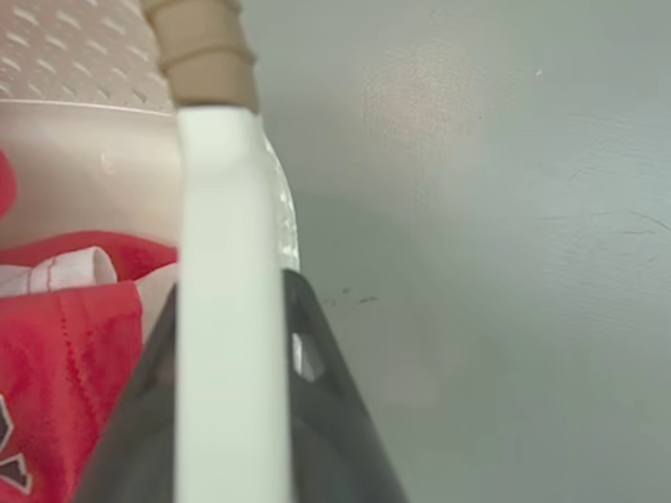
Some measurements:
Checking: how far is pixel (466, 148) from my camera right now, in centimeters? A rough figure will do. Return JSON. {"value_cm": 39}
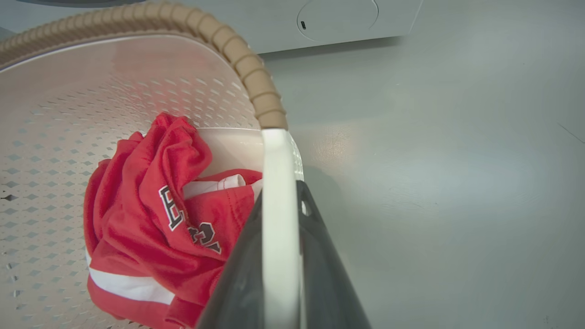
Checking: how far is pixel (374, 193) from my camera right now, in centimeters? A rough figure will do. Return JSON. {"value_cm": 28}
